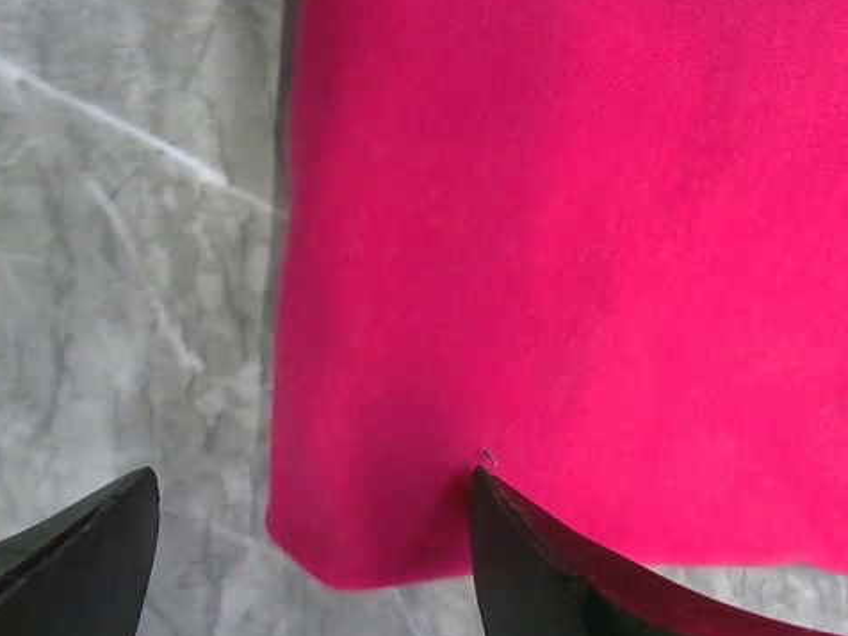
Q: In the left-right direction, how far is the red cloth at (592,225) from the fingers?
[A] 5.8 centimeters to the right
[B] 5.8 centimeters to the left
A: [A] 5.8 centimeters to the right
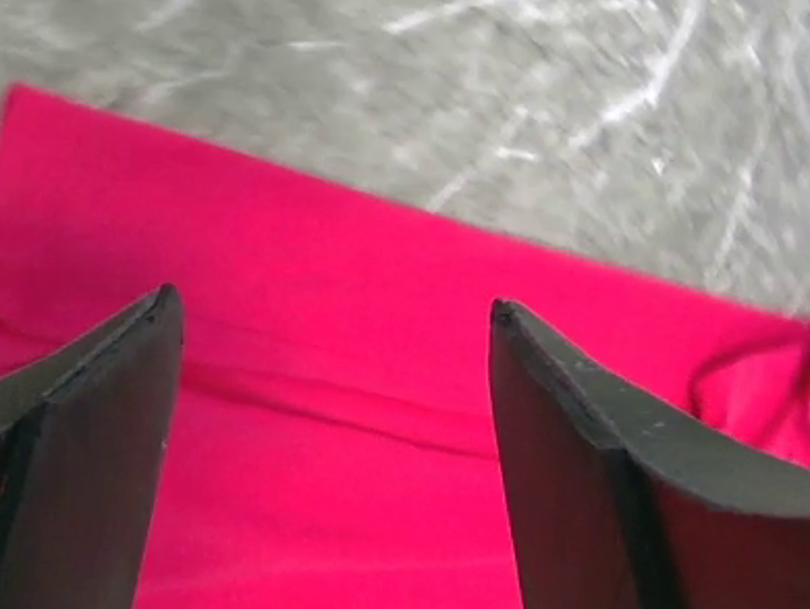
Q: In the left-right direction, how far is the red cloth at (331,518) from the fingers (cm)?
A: 1.1 centimeters to the left
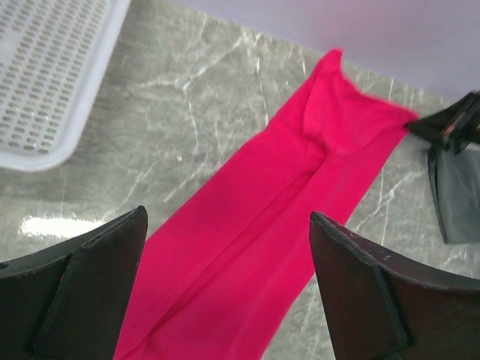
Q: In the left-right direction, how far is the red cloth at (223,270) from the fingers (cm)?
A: 1.6 centimeters to the left
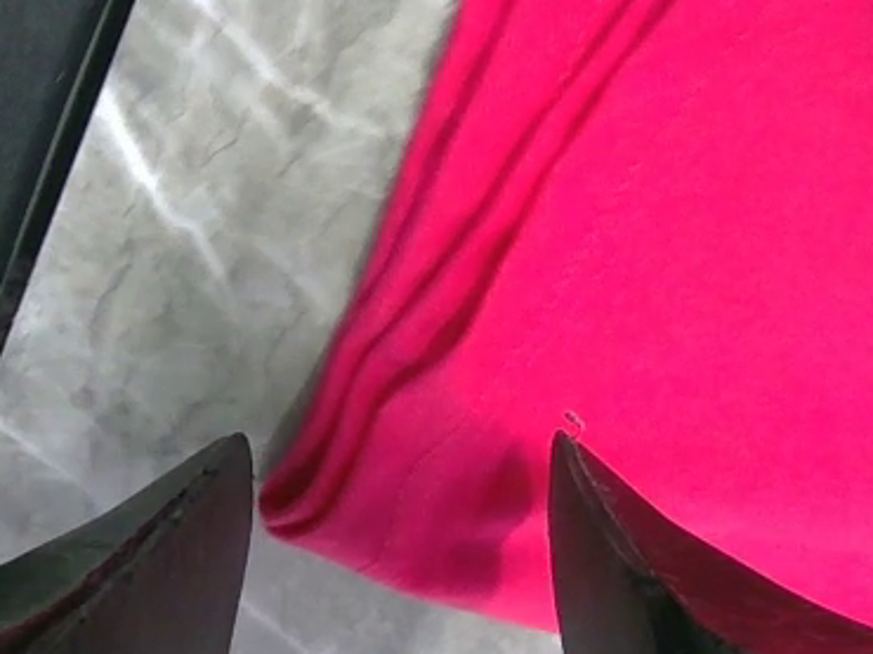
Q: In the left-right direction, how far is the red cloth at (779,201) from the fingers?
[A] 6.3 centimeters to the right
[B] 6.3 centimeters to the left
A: [A] 6.3 centimeters to the right
